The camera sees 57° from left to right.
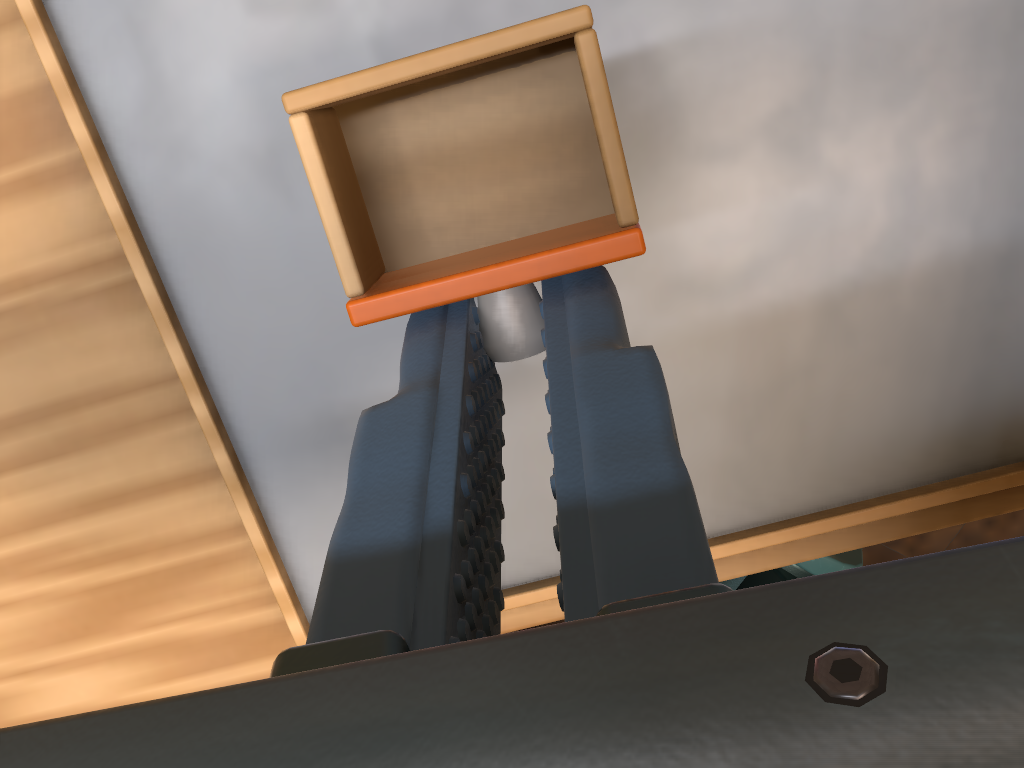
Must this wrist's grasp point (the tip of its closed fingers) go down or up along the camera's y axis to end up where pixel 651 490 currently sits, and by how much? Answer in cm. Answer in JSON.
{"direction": "down", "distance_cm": 1.9}

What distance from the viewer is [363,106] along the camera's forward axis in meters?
0.146

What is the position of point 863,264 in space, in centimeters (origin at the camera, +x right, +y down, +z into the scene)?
(8.1, -2.8, 21.7)

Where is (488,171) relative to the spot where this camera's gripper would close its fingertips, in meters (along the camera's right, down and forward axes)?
(-0.005, -0.025, -0.005)

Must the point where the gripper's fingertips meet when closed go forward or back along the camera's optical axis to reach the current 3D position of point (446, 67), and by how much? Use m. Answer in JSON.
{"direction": "back", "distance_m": 0.025}

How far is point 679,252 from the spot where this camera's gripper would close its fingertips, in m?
0.079

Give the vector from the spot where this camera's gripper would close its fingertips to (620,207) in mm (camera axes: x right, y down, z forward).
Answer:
(14, -16, -21)

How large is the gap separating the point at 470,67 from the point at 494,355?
44mm

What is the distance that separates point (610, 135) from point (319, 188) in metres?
0.041

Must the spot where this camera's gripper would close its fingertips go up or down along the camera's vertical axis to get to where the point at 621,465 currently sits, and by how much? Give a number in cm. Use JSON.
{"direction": "down", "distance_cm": 1.7}

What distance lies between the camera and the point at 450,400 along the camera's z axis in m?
0.121

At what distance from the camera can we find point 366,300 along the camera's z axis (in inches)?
5.36

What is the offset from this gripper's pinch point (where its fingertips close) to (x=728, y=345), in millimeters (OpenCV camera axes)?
(50, -1, 72)

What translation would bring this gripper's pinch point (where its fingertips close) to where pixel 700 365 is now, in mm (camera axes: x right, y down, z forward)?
(44, 4, 74)

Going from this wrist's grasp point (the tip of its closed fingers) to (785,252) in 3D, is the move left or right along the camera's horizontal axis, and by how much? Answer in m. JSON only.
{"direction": "right", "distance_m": 0.062}

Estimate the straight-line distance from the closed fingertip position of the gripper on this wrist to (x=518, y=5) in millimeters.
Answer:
89

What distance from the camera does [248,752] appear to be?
2.53 inches

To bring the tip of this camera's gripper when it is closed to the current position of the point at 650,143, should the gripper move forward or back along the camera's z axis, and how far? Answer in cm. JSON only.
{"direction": "forward", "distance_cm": 5.9}

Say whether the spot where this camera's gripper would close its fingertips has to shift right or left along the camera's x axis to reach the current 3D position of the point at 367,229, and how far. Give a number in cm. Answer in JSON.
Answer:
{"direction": "left", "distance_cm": 2.4}

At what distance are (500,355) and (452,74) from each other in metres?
0.043
